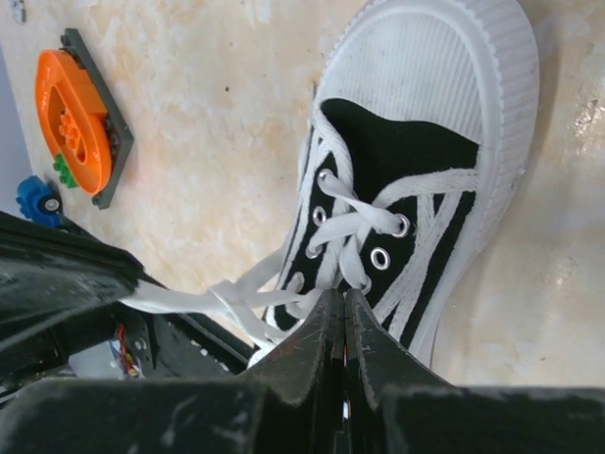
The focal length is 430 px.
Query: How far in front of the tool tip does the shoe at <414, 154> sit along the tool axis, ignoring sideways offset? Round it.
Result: 4 centimeters.
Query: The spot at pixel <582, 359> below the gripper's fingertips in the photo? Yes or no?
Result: Yes.
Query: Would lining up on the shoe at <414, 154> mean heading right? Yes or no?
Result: Yes.
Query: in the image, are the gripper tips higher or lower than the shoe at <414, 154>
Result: Lower.
